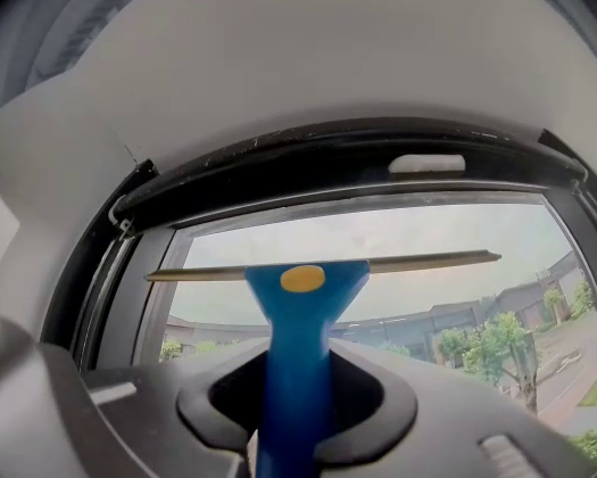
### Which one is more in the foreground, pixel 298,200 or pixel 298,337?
pixel 298,337

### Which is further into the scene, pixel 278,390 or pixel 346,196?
pixel 346,196

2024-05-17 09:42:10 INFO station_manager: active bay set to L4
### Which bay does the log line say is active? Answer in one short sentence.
The active bay is L4.

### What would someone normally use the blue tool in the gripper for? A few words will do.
Wiping water off windows

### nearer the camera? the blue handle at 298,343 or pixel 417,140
blue handle at 298,343

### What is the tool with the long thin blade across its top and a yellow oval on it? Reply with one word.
Squeegee

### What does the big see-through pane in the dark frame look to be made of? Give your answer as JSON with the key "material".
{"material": "glass"}

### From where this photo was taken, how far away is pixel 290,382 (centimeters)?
6.4

